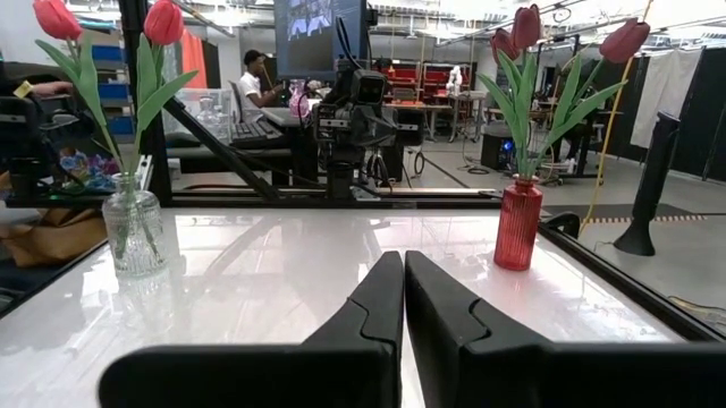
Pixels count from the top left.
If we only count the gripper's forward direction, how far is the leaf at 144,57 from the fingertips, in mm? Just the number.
351
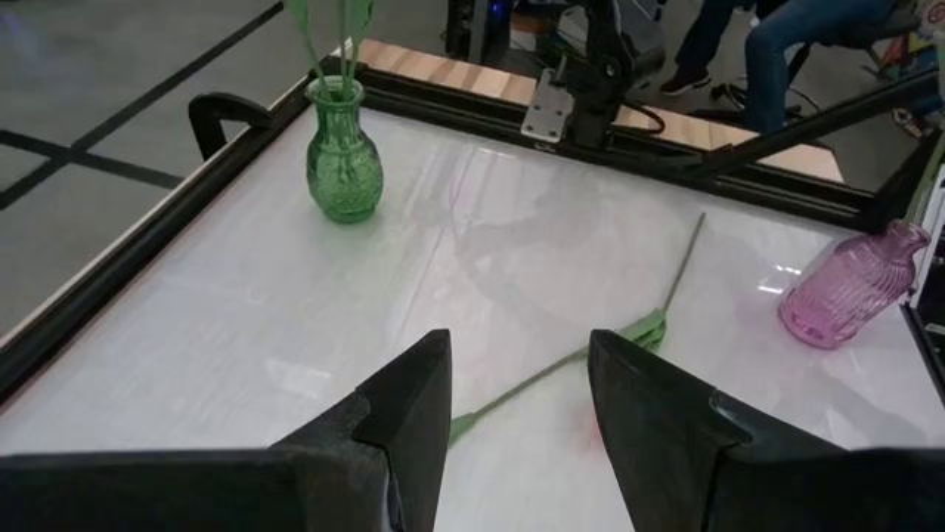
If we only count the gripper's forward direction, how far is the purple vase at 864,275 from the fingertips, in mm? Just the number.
279
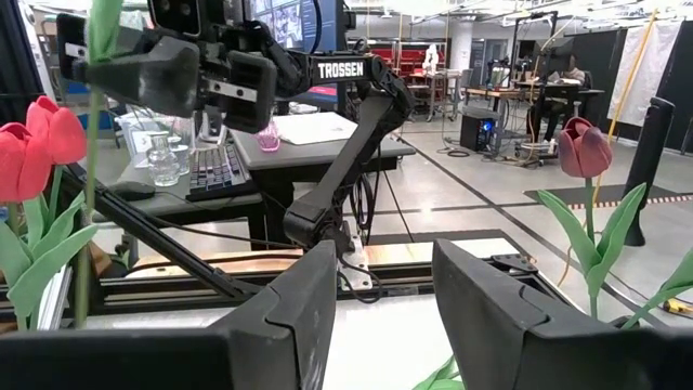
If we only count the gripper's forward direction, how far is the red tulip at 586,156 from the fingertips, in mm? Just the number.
157
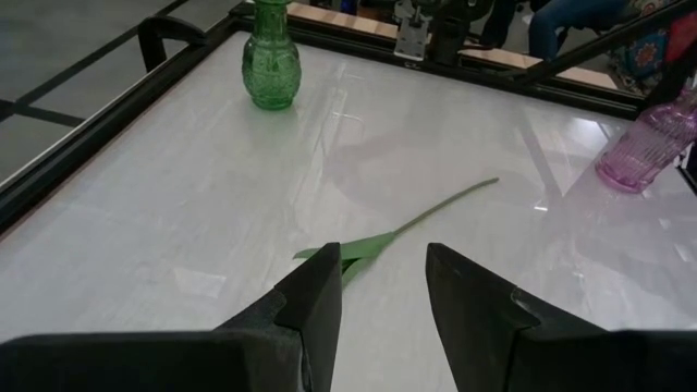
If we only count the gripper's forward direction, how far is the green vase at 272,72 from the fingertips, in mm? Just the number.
355
